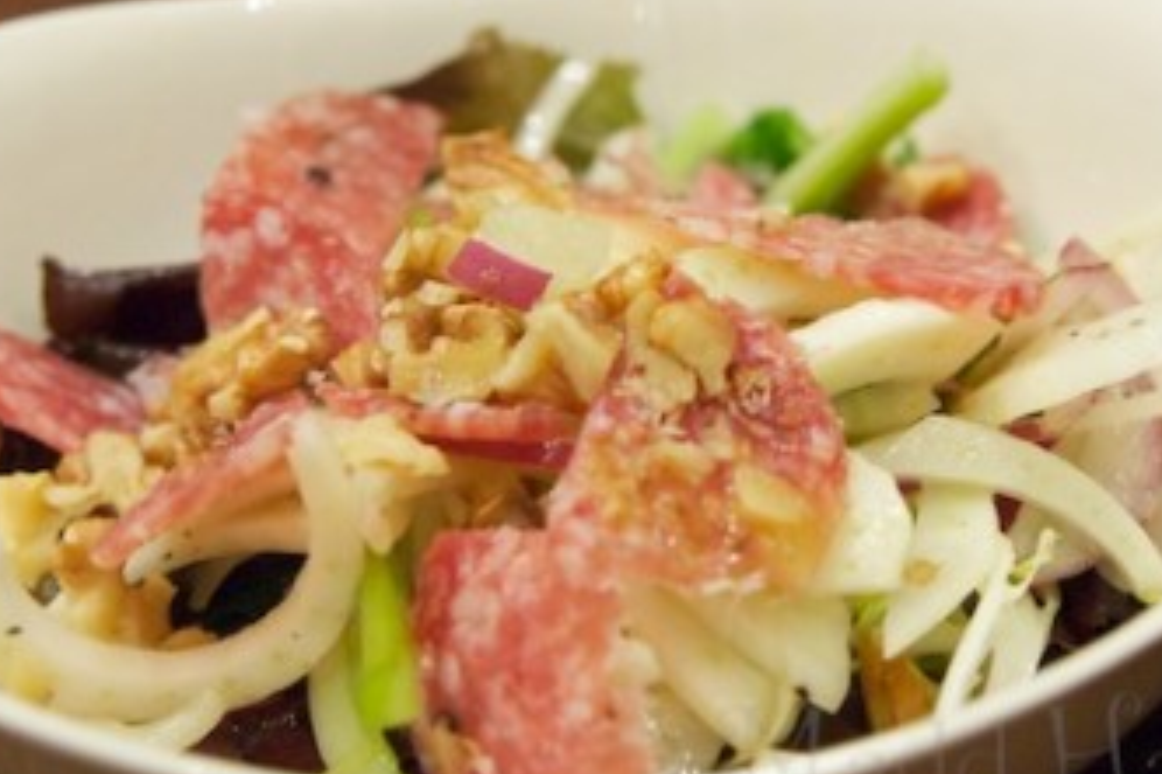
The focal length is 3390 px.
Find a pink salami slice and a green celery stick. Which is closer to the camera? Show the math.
Pink salami slice: at (866, 253), depth ~ 40.0 cm
Green celery stick: at (859, 141), depth ~ 44.0 cm
Comparison: 40.0 < 44.0
Closer: pink salami slice
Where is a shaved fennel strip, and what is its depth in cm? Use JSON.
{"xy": [131, 674], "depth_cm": 36.9}
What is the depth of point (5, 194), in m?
0.434
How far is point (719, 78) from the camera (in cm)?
47.0
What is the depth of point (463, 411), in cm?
37.5
